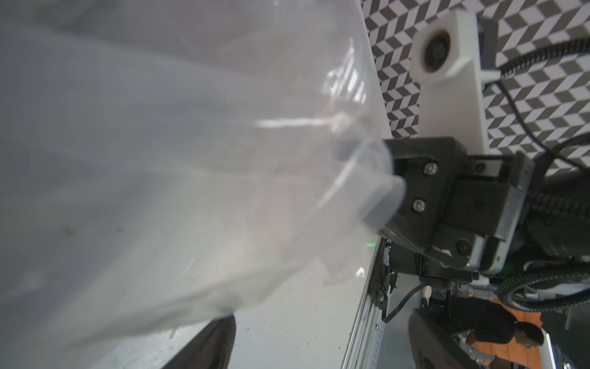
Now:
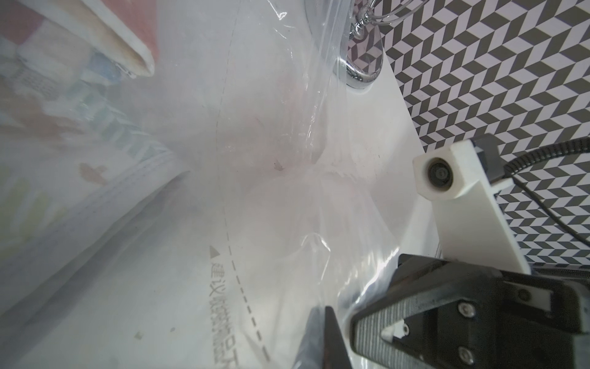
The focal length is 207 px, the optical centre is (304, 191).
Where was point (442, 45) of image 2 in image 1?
[414, 25]
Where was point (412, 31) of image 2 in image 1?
[389, 4]
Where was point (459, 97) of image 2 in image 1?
hidden
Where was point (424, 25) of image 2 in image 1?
[401, 0]
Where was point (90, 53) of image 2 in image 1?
out of view
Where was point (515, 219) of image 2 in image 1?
hidden
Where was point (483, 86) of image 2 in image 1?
hidden
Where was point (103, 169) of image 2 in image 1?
out of view
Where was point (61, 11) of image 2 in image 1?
out of view
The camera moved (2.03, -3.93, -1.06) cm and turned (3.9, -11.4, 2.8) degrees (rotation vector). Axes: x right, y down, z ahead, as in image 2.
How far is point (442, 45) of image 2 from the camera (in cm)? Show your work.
Same point in image 1: (414, 25)
Lens distortion: small, but non-square pixels can throw off triangulation
Depth by eye ≈ 38.9 cm
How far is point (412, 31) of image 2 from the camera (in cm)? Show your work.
Same point in image 1: (389, 4)
Lens distortion: small, but non-square pixels can throw off triangulation
Depth by eye ≈ 40.1 cm
